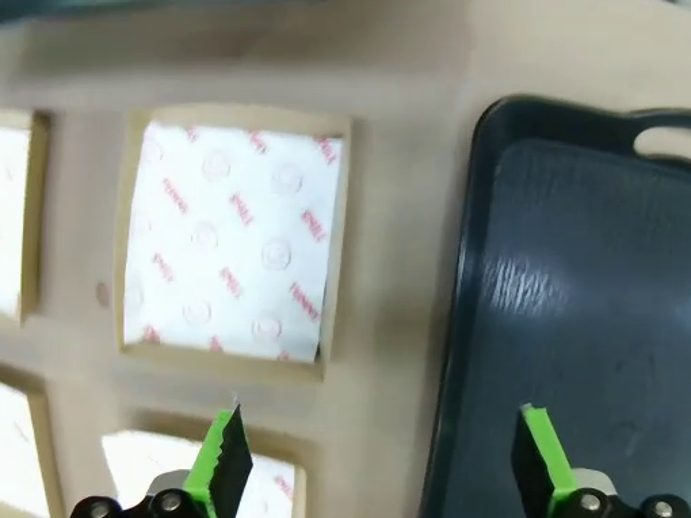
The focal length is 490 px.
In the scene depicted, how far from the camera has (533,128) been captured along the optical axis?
26.0 cm

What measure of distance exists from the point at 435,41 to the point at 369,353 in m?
0.192

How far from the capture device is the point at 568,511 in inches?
3.56

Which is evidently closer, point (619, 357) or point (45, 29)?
point (619, 357)

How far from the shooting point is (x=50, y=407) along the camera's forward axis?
12.55 inches

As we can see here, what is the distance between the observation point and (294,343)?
0.966 ft

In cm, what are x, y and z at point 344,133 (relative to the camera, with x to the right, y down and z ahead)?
(-0.1, -7.3, 28.2)

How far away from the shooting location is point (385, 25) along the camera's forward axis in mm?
275

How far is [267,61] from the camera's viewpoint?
0.283 meters

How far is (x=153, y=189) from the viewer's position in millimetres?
294

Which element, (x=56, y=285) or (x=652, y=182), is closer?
(x=652, y=182)

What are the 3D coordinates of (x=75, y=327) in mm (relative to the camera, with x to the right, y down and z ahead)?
(-192, 46, 310)

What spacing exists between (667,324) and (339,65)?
0.262 meters

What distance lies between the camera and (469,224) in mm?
256

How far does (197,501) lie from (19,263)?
26.8 cm

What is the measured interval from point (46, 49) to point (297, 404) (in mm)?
315

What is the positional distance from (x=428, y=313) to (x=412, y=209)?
62 millimetres

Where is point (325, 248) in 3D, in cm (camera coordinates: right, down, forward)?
(-1.2, -0.6, 28.7)

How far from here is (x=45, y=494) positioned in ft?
0.992

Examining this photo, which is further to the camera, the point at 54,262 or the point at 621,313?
the point at 54,262

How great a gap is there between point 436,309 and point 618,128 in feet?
0.499
